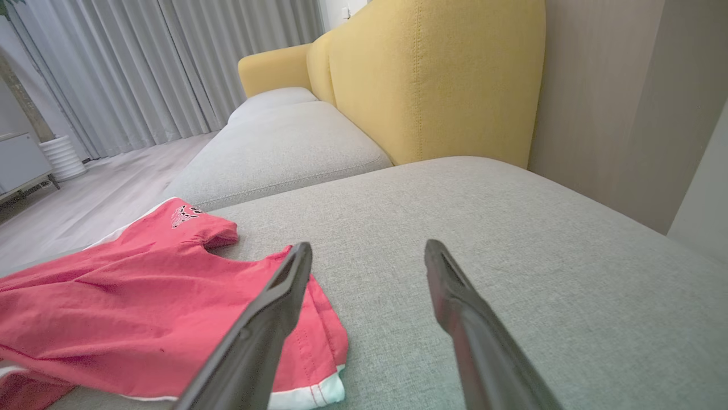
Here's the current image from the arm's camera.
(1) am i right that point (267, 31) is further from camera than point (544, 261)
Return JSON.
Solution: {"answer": true}
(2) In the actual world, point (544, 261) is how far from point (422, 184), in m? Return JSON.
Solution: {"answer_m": 0.19}
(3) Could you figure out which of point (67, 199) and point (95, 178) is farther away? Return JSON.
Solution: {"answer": "point (95, 178)"}
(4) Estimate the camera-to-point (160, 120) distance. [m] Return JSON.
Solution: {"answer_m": 3.00}
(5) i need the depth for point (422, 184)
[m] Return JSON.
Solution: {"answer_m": 0.39}
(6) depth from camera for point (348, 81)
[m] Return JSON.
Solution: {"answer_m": 1.03}
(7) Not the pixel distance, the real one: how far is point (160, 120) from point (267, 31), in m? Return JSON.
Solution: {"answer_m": 1.50}
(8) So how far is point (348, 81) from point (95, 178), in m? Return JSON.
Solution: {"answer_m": 2.56}
